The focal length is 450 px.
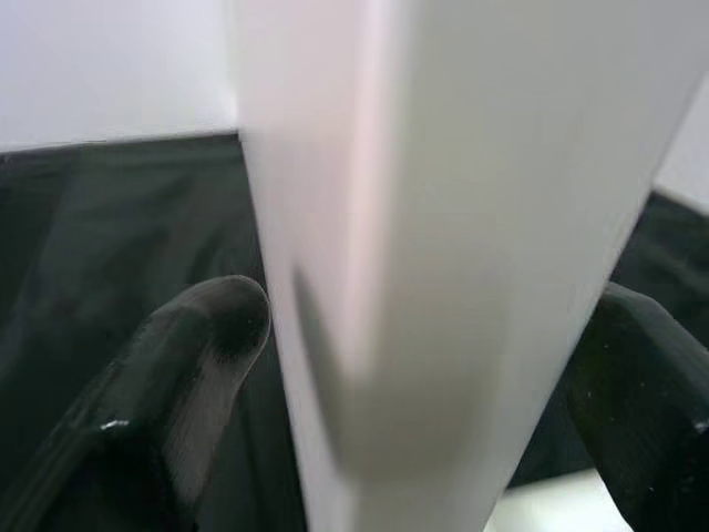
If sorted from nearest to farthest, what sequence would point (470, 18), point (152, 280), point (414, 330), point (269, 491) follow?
1. point (470, 18)
2. point (414, 330)
3. point (269, 491)
4. point (152, 280)

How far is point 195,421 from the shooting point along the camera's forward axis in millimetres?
66

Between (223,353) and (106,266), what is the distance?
273 mm

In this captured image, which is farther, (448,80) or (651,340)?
(651,340)

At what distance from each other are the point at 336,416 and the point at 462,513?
0.140ft

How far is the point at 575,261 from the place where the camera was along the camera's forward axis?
6.2 centimetres

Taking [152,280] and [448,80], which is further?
[152,280]

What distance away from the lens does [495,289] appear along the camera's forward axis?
0.203 feet

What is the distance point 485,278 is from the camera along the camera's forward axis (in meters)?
0.06

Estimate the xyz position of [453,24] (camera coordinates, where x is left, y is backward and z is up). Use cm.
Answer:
(-0.9, -4.3, 2.3)

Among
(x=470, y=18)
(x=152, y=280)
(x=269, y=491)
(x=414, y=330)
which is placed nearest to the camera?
(x=470, y=18)

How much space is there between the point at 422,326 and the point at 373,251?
0.047 feet

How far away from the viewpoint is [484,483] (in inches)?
3.54

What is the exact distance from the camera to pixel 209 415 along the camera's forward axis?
0.07m

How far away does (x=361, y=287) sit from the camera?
6.1cm

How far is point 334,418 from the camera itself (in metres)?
0.08

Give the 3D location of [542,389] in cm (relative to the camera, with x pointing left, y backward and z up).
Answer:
(-3.1, -7.6, -2.1)

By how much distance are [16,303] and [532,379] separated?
305 mm

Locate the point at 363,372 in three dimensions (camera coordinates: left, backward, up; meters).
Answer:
(-0.001, -0.067, -0.016)

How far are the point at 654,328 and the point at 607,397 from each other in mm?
13

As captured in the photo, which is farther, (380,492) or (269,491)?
(269,491)

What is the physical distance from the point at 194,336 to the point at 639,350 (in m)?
0.07

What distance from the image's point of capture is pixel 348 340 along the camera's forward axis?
6.6cm
